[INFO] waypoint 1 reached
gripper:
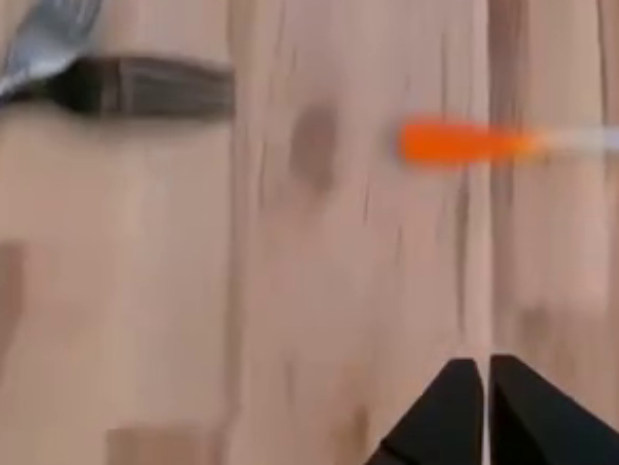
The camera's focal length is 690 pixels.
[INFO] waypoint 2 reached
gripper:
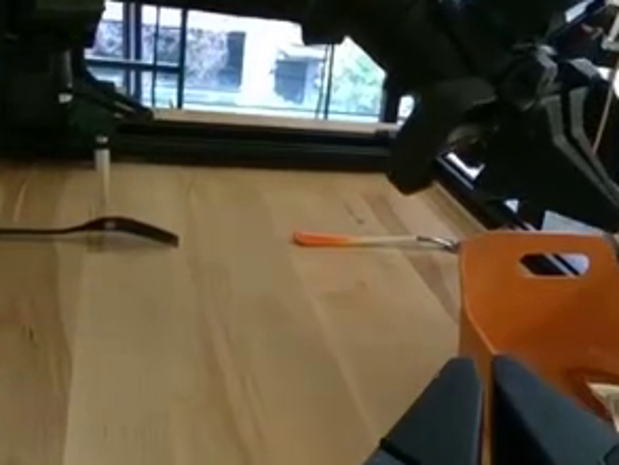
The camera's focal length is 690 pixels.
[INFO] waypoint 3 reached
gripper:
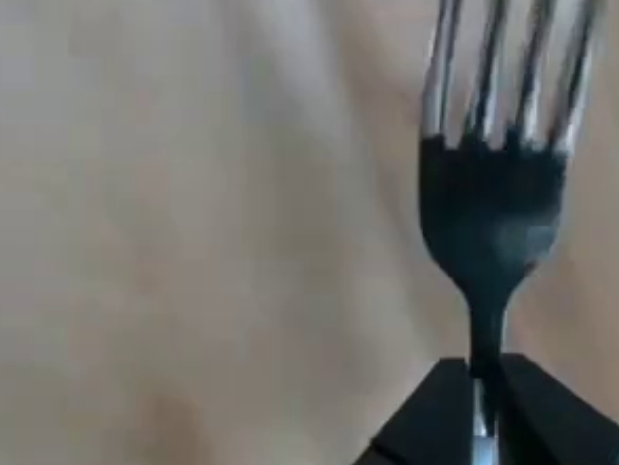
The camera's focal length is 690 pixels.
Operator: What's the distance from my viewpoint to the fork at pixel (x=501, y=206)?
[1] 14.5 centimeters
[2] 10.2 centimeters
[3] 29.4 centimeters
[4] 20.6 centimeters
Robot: 2
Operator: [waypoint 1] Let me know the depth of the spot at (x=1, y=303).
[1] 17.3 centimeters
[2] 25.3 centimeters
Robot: 2
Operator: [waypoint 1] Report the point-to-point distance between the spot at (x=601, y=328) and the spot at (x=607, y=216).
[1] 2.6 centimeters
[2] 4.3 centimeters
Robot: 2
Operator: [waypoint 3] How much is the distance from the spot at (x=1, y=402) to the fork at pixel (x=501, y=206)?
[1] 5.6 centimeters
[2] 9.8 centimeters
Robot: 2
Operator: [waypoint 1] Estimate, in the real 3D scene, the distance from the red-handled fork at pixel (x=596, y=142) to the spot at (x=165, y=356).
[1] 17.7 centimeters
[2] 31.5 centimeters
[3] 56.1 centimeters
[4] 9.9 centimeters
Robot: 1
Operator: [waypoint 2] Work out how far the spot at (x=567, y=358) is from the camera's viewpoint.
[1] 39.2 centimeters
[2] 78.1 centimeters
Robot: 1
